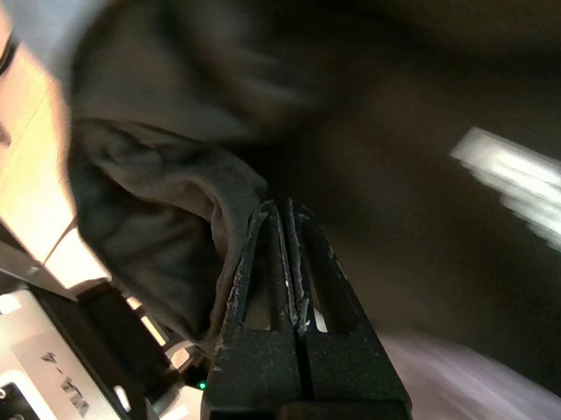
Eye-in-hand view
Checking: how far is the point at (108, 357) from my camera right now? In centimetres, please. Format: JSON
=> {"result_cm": 36.1}
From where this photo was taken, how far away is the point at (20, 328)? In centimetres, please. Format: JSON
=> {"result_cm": 30.9}
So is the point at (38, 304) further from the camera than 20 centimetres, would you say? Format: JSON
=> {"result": true}
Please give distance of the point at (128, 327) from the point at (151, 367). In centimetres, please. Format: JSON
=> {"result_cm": 5.2}
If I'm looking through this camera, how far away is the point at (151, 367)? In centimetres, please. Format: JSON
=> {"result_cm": 40.7}
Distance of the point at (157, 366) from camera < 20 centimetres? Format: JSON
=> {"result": false}
